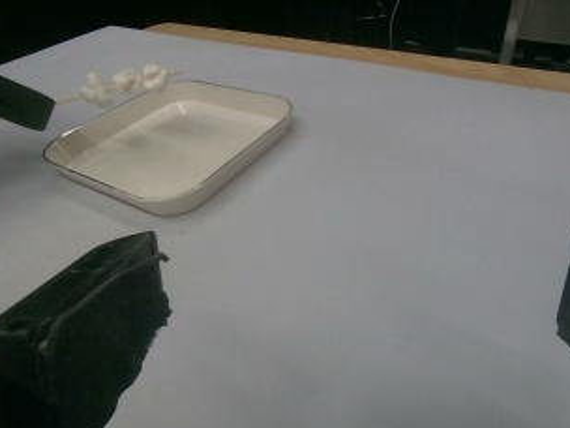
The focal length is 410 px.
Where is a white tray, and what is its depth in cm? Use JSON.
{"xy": [160, 151], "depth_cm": 32.0}
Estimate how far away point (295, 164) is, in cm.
29.5
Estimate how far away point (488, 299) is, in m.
0.195
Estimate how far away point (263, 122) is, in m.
0.340
